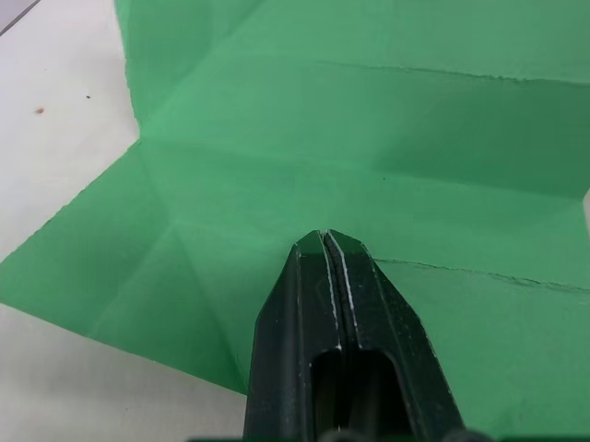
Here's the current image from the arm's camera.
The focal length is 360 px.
From the camera, how far is the surface at (x=75, y=308) (metres)? Reply in plain English.
0.098 metres.

How far apart, point to point, are the surface at (x=354, y=229) and the surface at (x=303, y=217) (metres)? Reply in plain English.
About 0.017 metres apart.

Roughly how far is the surface at (x=75, y=308) from the surface at (x=525, y=299) in the actual scene (metres)? Reply in plain English.
They're about 0.122 metres apart.

Depth to the surface at (x=354, y=229), please. (in metres) Reply in plain English.
0.119 metres from the camera.

When you look at this photo, can you tell me which of the two, the surface at (x=254, y=358) or the surface at (x=525, y=299), is positioned farther away from the camera that took it? Reply in plain English.
The more distant is the surface at (x=525, y=299).

camera to the surface at (x=341, y=148) distance pls
(in metres) Reply in plain English.
0.120 metres.

Distance of the surface at (x=303, y=217) from camera < 0.3 metres?
Yes

